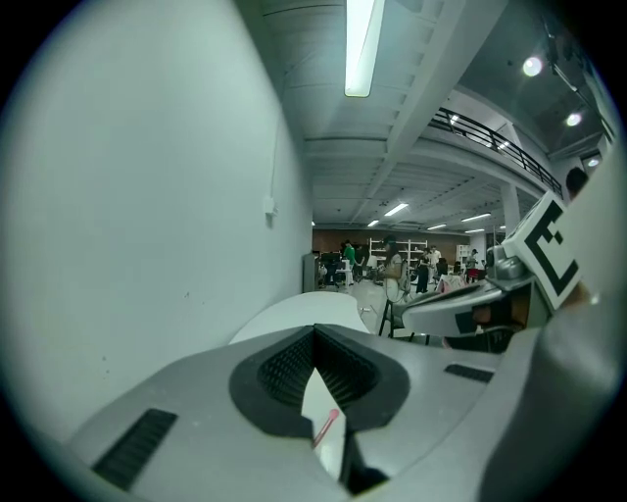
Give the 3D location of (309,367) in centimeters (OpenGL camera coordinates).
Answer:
(-0.2, -8.6, -9.4)

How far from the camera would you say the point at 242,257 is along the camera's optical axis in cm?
59.3

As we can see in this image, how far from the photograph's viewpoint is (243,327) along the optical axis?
56.4 cm

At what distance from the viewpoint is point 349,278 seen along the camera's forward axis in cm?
479.1

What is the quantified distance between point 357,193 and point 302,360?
3890 mm

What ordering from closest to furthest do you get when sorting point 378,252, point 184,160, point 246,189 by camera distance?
point 184,160
point 246,189
point 378,252

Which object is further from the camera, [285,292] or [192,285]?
[285,292]

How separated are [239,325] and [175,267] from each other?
0.378 m

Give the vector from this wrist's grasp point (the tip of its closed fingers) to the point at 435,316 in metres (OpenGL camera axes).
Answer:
(0.103, -0.004, 0.006)

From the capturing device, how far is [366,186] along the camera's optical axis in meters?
3.065

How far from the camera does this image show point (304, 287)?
6.139 feet

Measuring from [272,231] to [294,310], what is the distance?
1.614 feet

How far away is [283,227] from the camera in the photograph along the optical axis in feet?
3.603

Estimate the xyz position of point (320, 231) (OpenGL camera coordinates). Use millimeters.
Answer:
(333, 742, -5276)

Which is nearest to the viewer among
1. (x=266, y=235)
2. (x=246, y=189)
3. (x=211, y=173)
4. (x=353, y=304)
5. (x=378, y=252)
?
(x=211, y=173)

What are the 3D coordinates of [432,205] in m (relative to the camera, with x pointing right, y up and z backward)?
(3.400, 1.326, -3.385)

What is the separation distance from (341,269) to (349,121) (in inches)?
150.31

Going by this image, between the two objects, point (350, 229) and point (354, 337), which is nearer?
point (354, 337)

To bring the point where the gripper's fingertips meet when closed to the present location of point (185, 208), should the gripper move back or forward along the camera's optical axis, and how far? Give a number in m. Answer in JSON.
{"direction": "forward", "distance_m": 0.199}

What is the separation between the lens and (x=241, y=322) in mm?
566

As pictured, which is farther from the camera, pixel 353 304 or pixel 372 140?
pixel 372 140

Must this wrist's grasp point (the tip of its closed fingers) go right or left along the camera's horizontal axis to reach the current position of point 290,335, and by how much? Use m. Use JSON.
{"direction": "left", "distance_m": 0.022}

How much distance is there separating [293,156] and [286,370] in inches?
60.30

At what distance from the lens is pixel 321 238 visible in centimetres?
525.9

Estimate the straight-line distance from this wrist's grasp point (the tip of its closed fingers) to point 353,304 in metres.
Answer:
0.910

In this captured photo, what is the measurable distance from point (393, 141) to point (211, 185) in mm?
1972

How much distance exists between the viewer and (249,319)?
630 mm
